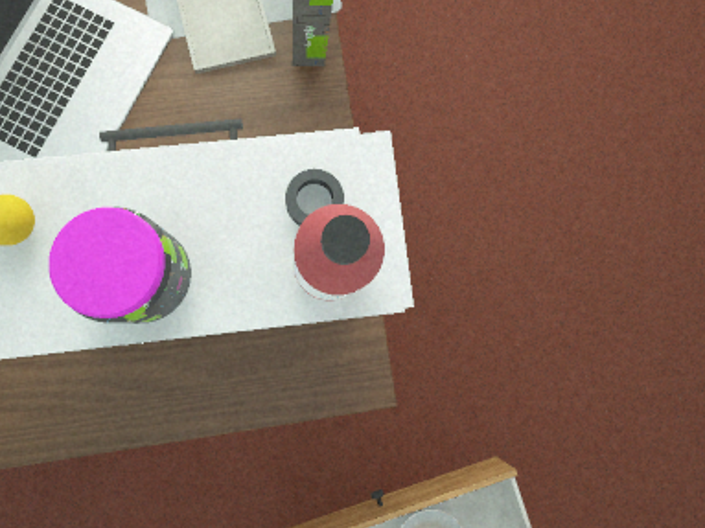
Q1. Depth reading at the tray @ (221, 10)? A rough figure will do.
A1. Around 1.1 meters.

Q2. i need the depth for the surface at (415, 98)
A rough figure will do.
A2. The camera is 1.9 meters from the surface at (415, 98).

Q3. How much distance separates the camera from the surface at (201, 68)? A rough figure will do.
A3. Around 1.0 meters.

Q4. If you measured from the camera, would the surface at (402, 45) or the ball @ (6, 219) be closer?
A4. That's the ball @ (6, 219).

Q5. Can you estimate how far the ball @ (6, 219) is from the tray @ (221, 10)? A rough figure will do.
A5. Best guess: 0.7 meters.

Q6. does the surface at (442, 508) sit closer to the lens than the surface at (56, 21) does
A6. no

